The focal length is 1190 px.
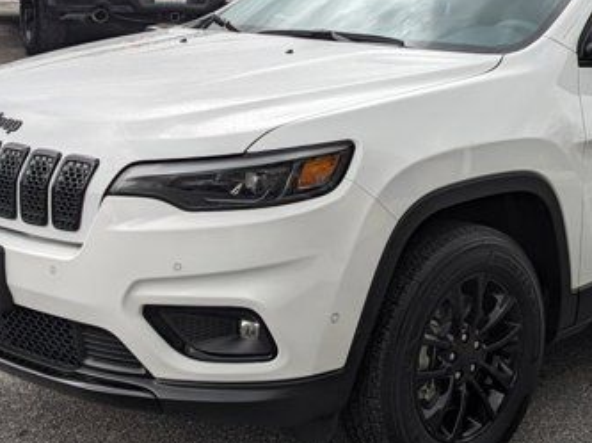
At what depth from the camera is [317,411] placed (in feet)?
10.2

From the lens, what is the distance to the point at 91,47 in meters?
4.35

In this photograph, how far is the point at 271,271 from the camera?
9.72 ft

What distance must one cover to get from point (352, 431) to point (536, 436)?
2.63 ft

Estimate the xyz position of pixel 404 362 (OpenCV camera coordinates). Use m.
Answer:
(0.30, 0.38, 3.23)

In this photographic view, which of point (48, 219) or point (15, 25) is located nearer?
point (48, 219)

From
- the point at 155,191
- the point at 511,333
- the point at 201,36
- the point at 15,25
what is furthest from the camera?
the point at 15,25

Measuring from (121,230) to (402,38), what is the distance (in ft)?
4.47

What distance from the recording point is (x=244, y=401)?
9.98ft

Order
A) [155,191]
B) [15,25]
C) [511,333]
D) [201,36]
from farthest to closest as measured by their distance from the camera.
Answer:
[15,25] > [201,36] > [511,333] > [155,191]

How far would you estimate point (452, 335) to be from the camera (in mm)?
3403

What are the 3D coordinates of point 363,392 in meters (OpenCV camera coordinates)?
(0.18, 0.46, 3.25)

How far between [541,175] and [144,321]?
50.1 inches

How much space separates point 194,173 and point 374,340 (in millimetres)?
680

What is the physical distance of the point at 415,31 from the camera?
12.9 ft

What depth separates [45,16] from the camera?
10.5 meters

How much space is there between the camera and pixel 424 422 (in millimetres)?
3361

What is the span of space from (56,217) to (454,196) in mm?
1066

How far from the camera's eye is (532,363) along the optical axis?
11.8 ft

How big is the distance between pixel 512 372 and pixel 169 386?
1.10 metres

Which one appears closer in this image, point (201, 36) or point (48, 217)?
point (48, 217)

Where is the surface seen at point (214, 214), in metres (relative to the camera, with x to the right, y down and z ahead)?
(-0.20, -0.02, 2.96)
